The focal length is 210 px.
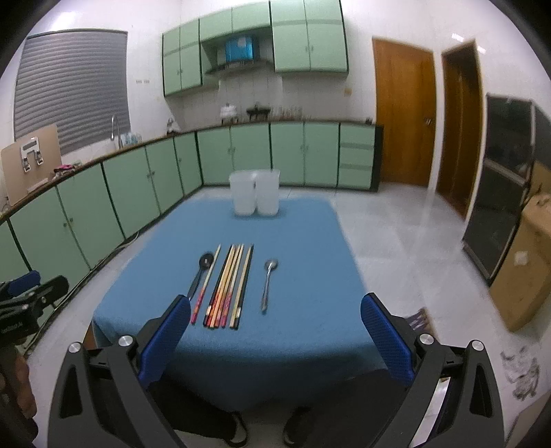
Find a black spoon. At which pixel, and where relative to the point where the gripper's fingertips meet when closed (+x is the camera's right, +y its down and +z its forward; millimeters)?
[200,274], offset (-161, 49, 302)

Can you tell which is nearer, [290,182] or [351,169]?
[351,169]

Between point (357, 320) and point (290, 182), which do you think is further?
point (290, 182)

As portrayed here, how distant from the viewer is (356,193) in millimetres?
2186

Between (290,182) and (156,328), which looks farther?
(290,182)

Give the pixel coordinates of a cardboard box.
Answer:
(523, 262)

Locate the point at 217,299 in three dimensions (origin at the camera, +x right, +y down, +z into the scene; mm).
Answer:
(-108, 121, 371)

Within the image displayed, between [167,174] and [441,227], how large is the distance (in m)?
2.710

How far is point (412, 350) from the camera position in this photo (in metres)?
0.062

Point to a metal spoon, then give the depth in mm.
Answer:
(268, 284), 408 mm

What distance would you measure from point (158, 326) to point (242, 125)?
2.412m

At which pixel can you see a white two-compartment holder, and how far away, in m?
(255, 192), 0.643 m

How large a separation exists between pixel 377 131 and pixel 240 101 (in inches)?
70.81

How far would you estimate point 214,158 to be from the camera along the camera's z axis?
239.5cm

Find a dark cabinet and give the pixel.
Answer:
(506,179)

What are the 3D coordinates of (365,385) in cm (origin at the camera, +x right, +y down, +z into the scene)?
(11.7, 19.8, 20.6)

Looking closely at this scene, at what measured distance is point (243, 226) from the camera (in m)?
0.614

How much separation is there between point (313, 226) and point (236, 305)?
331 millimetres

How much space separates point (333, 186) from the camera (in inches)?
88.99

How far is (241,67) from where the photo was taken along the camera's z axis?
1.851m

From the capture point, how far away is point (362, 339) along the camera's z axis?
0.939 ft

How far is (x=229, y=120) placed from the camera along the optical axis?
231.0cm

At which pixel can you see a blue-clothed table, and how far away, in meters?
(303, 241), 0.536 meters
